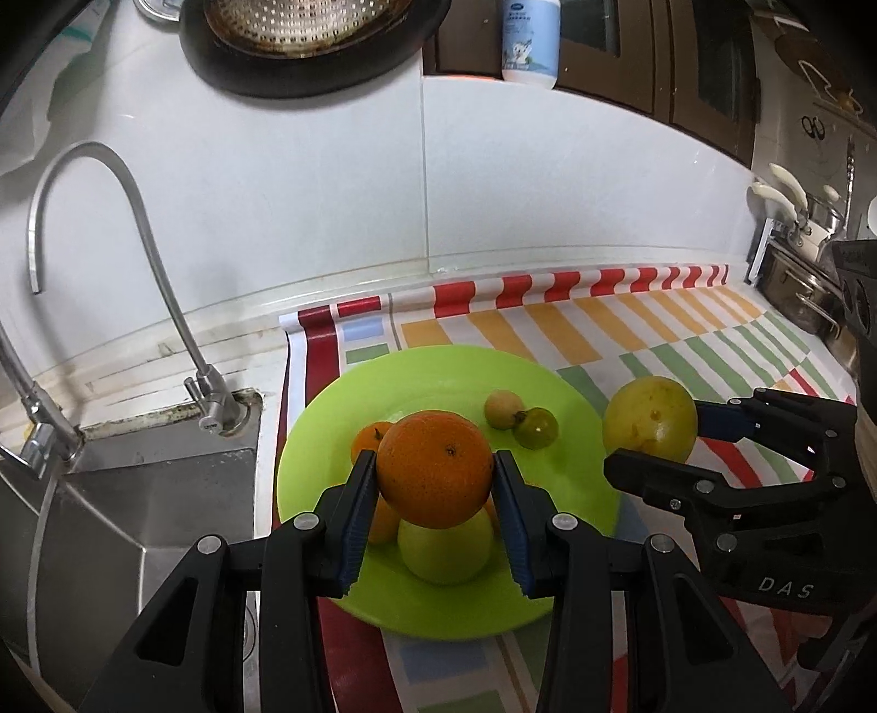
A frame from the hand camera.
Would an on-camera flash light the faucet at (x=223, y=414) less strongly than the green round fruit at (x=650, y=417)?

Yes.

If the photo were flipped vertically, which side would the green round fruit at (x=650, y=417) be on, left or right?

Right.

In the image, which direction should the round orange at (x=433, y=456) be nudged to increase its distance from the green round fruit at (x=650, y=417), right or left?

Left.

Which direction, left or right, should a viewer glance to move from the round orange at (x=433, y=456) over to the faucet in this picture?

Left.

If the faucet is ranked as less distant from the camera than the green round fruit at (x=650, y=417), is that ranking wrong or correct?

Wrong.

